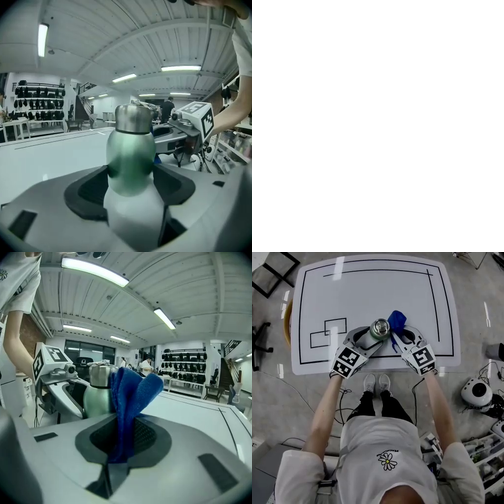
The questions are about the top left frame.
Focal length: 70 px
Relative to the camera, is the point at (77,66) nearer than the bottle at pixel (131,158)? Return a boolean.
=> false
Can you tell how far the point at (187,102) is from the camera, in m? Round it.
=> 3.97 meters
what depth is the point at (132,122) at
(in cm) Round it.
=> 7 centimeters
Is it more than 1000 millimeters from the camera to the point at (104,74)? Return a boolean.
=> true
